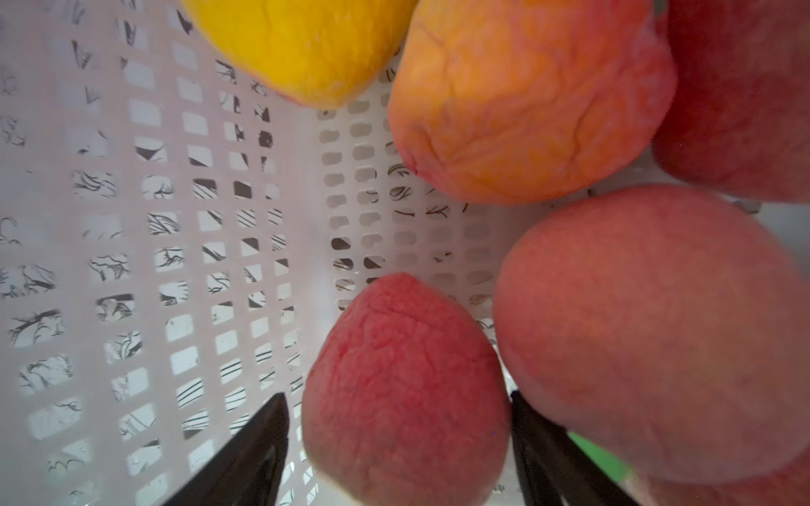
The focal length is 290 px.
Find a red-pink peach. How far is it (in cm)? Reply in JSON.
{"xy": [403, 385], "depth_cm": 7.5}
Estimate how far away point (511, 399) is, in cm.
9.2
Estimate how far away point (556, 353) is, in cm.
6.6
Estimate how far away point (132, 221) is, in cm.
7.8
